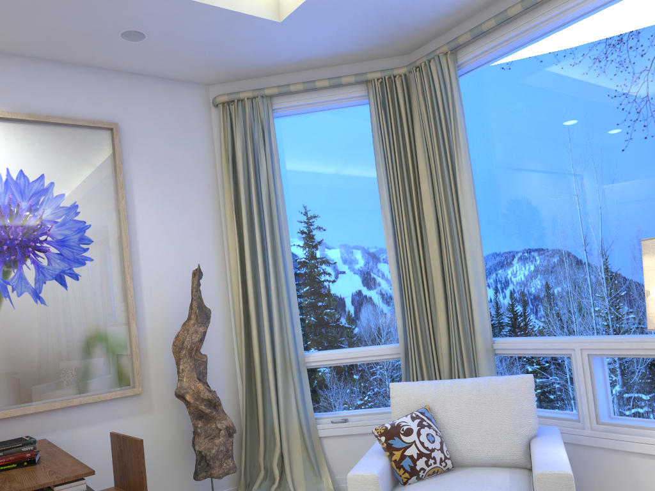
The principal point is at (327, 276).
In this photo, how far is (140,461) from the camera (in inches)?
94.6

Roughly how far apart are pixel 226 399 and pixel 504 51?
2420mm

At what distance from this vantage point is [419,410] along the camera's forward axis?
243cm

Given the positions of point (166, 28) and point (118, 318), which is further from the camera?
point (118, 318)

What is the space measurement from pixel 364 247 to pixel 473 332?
82 centimetres

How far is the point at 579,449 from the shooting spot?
260 centimetres

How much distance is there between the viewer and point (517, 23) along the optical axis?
8.92 ft

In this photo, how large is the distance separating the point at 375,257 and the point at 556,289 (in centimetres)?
106

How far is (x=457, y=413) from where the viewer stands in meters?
2.43

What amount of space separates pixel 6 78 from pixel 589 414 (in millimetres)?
3208

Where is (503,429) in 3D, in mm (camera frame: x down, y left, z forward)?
(637, -732, 2353)

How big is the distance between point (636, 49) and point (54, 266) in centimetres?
285

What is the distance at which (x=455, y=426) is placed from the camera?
2415mm

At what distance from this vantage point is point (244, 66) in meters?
3.25

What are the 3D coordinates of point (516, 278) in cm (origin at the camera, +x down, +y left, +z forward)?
(1, -97, 291)

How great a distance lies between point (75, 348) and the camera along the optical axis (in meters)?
2.85

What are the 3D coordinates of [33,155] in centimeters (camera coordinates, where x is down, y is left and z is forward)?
(-60, 146, 282)

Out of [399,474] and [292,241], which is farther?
[292,241]

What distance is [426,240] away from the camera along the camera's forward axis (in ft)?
10.6

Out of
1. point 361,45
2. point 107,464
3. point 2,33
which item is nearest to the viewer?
point 2,33

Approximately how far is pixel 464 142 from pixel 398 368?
51.5 inches

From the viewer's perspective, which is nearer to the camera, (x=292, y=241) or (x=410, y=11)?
(x=410, y=11)

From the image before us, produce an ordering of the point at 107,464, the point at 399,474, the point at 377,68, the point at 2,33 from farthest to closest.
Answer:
the point at 377,68 > the point at 107,464 > the point at 2,33 > the point at 399,474
